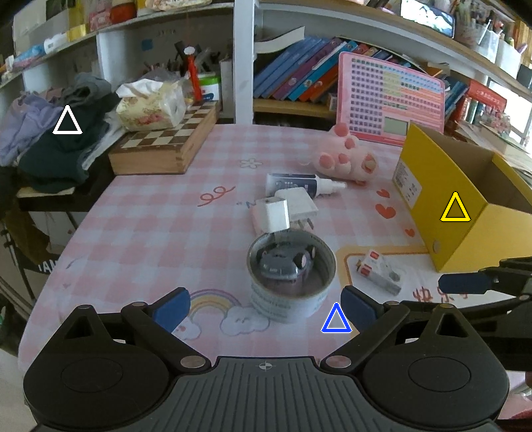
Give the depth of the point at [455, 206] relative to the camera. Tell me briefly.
Around 234 mm.
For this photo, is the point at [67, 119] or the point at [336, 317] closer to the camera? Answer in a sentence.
The point at [336, 317] is nearer.
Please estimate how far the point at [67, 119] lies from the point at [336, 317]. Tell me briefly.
Somewhere around 601 mm.
